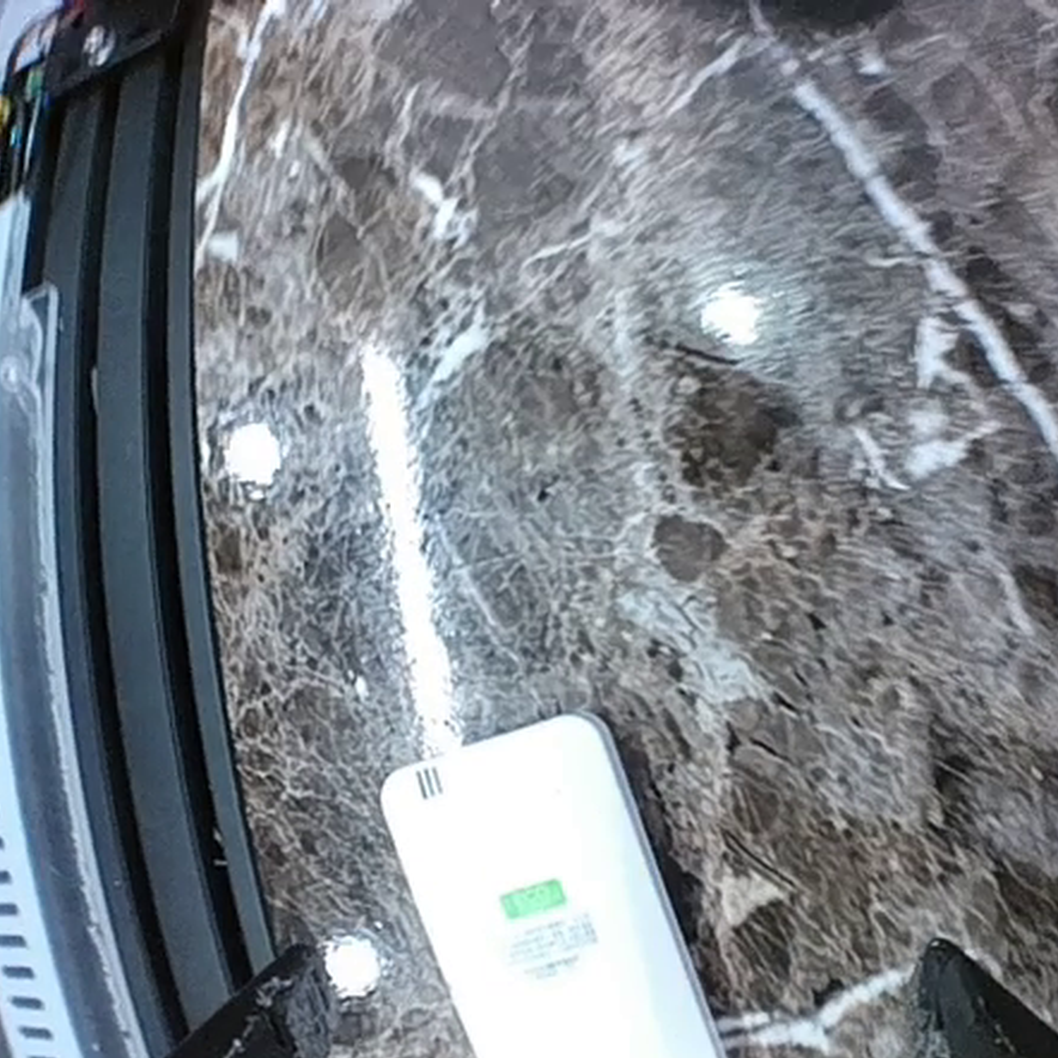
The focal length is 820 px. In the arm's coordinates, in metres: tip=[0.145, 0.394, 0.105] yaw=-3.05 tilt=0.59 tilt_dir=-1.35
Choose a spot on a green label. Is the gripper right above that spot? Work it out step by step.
Green label: pixel (534, 898)
Spot straight below the gripper: (651, 863)
Gap right in the image ≈ -0.025 m
Gap up in the image ≈ -0.009 m
Image right, in the arm's axes = (cos(yaw), sin(yaw)) = (cos(-3.05), sin(-3.05)) = (-0.996, -0.091)
Image up, in the arm's axes = (-sin(yaw), cos(yaw)) = (0.091, -0.996)
Move = gap right × image right + gap up × image up = -0.025 × (-0.996, -0.091) + (-0.009) × (0.091, -0.996) = (0.024, 0.011) m
Target = tip + move = (0.145, 0.394) + (0.024, 0.011) = (0.169, 0.405) m
Distance to move = √(0.024² + 0.011²) = 0.026 m
Lined up (within 0.02 m)? 0.026 ≥ 0.02, so no
